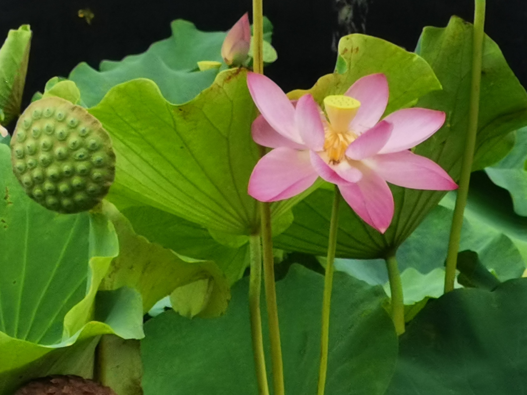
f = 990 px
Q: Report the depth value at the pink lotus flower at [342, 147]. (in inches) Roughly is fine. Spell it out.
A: Thirty-four inches.
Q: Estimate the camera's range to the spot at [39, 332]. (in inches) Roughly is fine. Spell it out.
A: Thirty-nine inches.
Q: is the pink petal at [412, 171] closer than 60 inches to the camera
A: Yes.
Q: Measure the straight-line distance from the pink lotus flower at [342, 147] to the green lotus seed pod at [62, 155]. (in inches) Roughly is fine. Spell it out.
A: Nine inches.
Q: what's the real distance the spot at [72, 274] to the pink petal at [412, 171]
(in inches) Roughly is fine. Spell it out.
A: Fourteen inches.
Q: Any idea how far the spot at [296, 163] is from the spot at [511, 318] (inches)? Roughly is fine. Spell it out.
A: Thirteen inches.
